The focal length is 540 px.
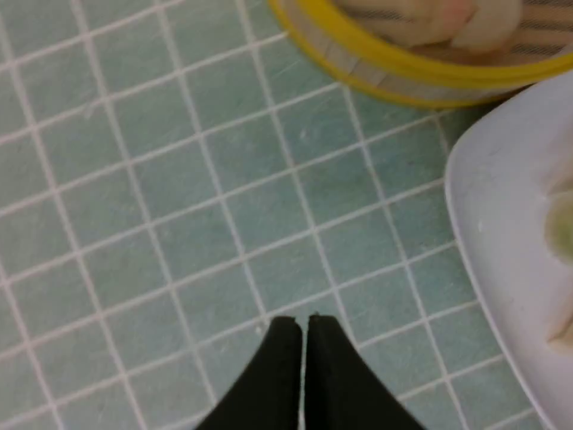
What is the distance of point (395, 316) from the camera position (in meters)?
0.340

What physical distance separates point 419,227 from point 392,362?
0.087 metres

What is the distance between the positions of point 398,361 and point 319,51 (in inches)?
7.73

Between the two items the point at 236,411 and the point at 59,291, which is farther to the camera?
the point at 59,291

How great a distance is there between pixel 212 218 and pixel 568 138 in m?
0.229

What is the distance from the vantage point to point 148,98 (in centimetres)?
33.4

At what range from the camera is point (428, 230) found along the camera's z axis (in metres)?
0.340

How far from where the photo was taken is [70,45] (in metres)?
0.332

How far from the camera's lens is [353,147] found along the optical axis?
1.108 feet

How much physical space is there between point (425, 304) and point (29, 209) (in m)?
0.253

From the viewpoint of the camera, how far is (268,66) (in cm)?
33.6

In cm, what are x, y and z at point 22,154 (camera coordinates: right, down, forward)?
(-16.1, -3.7, 33.3)

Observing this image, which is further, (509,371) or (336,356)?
(509,371)

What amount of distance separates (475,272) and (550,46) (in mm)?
138

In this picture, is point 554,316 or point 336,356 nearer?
point 336,356

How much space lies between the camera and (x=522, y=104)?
1.055 ft

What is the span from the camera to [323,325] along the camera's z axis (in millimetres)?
110

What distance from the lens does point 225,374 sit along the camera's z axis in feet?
1.107

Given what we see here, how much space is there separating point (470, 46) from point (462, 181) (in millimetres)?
78

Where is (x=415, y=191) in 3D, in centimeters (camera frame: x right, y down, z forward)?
(8.1, -1.5, 33.9)

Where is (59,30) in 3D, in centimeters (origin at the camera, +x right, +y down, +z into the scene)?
(-13.7, -11.2, 33.2)
